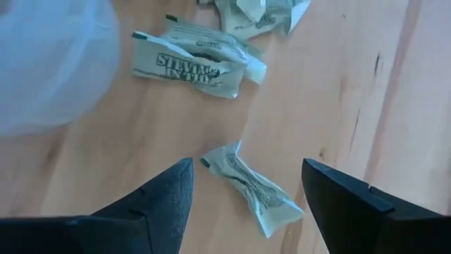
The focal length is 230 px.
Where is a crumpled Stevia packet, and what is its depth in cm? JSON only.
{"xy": [251, 187], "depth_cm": 13.3}
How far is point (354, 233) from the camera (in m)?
0.070
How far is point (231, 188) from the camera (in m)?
0.134
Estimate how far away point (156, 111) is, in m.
0.127
